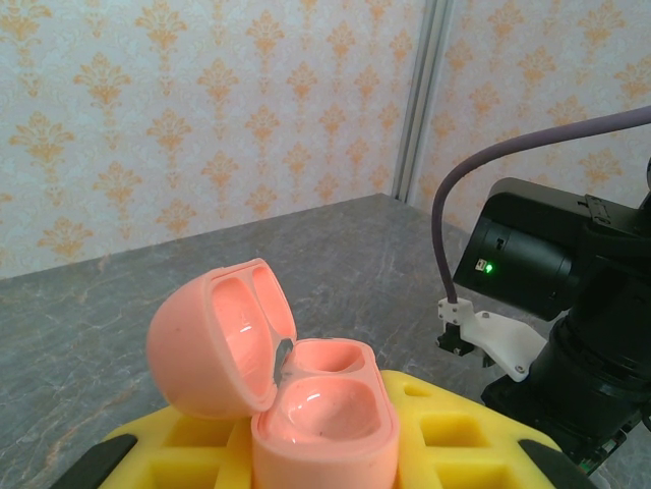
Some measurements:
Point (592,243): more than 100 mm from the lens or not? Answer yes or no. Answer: Yes.
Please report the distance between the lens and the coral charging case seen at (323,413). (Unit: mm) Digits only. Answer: 67
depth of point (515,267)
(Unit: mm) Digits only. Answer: 215
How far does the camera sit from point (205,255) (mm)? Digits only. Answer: 562
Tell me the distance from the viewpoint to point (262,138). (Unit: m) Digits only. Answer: 0.622
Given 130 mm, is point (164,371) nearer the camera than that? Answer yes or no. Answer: Yes.
